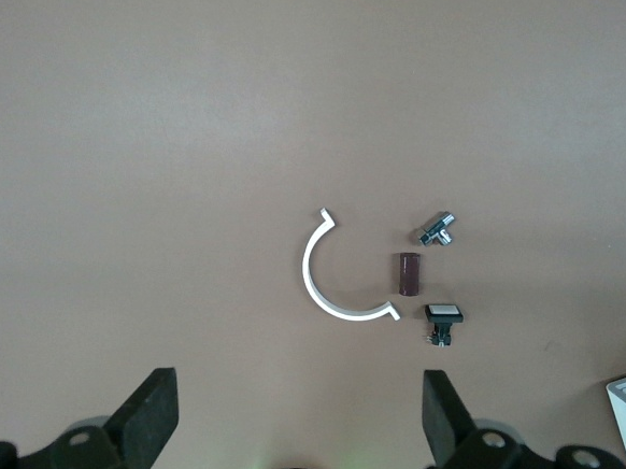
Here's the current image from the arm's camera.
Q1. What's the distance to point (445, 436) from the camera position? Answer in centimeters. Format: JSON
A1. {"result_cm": 11.9}

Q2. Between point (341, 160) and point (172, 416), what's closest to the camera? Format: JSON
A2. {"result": "point (172, 416)"}

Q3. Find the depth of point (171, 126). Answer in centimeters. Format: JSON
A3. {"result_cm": 62.0}

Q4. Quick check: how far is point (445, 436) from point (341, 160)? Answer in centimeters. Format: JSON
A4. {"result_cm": 52.1}

